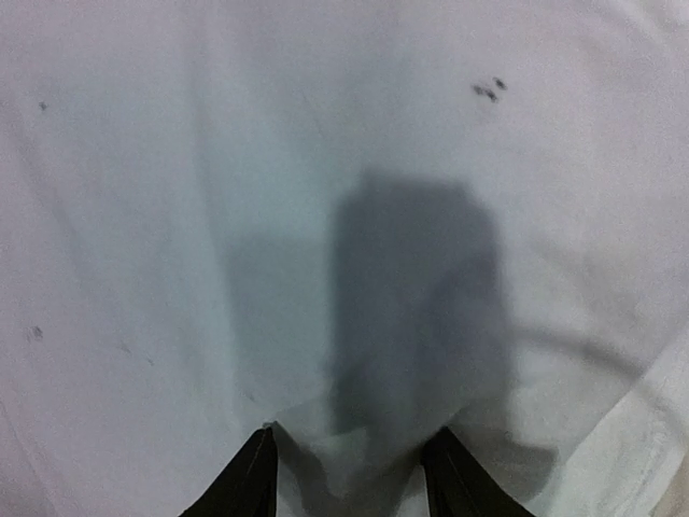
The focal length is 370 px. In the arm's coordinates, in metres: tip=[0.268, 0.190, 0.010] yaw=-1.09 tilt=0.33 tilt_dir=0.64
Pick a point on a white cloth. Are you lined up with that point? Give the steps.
White cloth: pixel (278, 210)
Where the gripper would land: (350, 446)
Error right in the picture: about -0.016 m
Error up in the picture: about 0.065 m
Picture right, in the arm's axes = (cos(yaw), sin(yaw)) = (cos(-1.09), sin(-1.09)) = (0.462, -0.887)
Picture up, in the arm's axes = (-sin(yaw), cos(yaw)) = (0.887, 0.462)
Move = error right * picture right + error up * picture up = -0.016 * (0.462, -0.887) + 0.065 * (0.887, 0.462) = (0.050, 0.044) m
New position = tip + move = (0.268, 0.190) + (0.050, 0.044) = (0.318, 0.234) m
Distance to move = sqrt(0.050^2 + 0.044^2) = 0.067 m
Lined up (within 0.02 m)? 0.067 >= 0.02, so no
